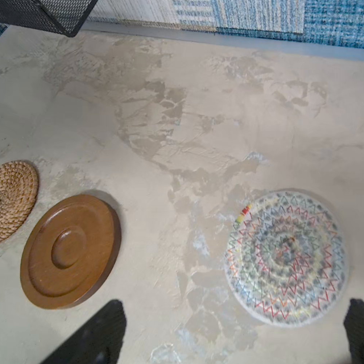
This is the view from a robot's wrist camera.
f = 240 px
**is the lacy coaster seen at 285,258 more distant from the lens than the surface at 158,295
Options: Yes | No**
No

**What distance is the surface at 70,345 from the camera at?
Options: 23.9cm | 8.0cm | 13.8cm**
8.0cm

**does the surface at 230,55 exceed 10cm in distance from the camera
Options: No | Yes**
Yes

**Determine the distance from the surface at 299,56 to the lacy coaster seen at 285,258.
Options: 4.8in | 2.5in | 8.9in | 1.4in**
8.9in

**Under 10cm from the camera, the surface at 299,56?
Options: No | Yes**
No

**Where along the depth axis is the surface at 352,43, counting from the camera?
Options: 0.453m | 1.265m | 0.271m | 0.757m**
0.271m

